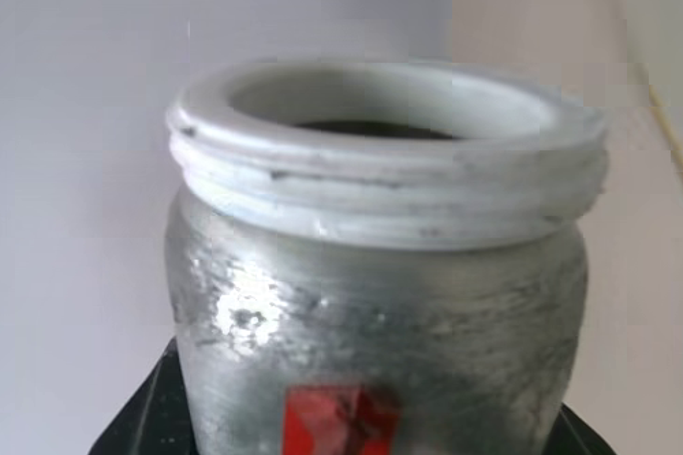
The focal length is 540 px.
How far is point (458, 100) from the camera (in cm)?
6.3
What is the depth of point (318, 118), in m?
0.07
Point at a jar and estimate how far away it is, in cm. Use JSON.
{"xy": [380, 317], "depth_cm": 5.2}
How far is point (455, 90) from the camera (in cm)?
6.3
